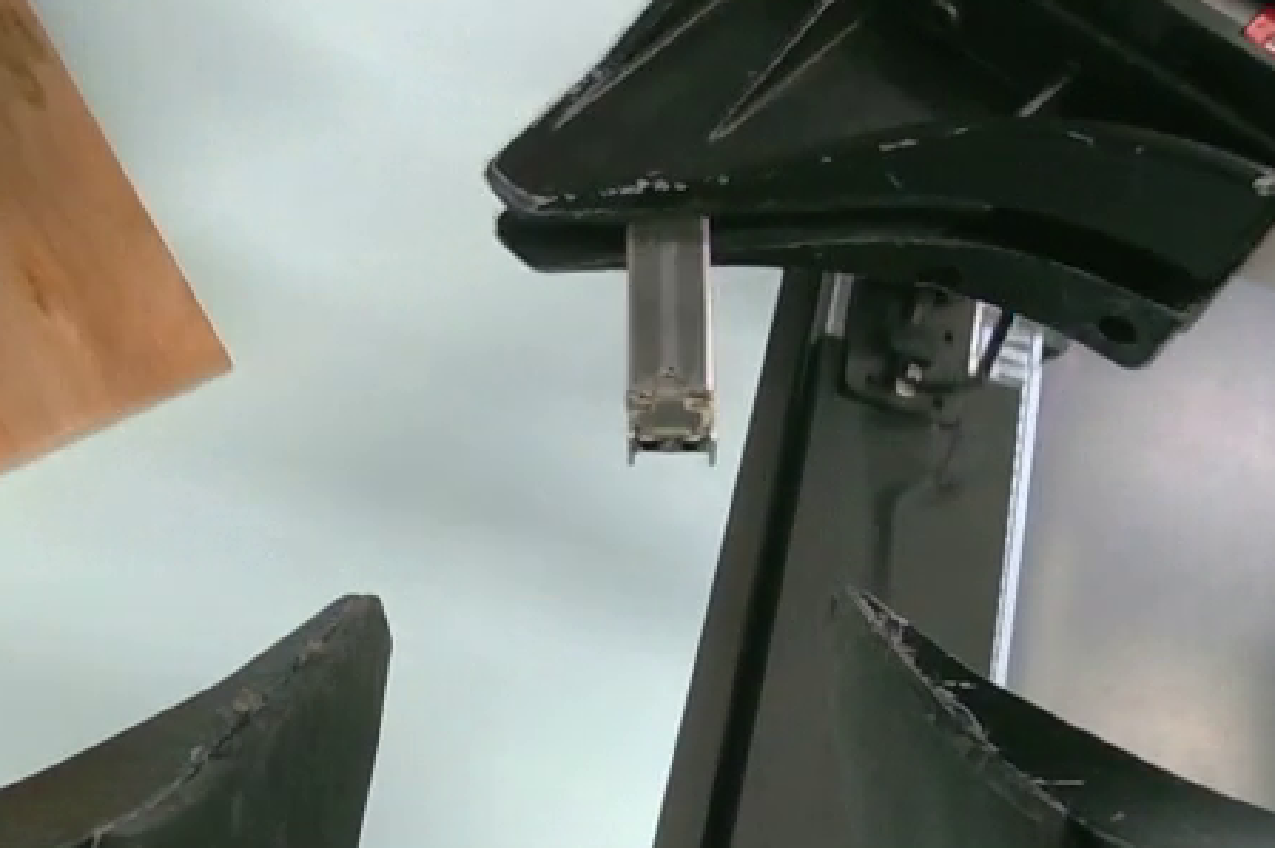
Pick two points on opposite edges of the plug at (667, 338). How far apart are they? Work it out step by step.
Physical size ≈ 1.3 cm
Opposite edges: (630, 338), (710, 338)
Apparent size = 710 - 630 = 80 px
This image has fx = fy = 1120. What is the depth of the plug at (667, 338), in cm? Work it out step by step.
Distance from the camera = focal length * physical size / apparent size = 1120 * 1.3 / 80 = 18.2 cm
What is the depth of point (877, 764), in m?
0.121
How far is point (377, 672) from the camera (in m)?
0.147
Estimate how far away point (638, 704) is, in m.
0.511
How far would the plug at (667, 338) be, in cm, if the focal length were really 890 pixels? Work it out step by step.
Distance from the camera = focal length * physical size / apparent size = 890 * 1.3 / 80 = 14.5 cm
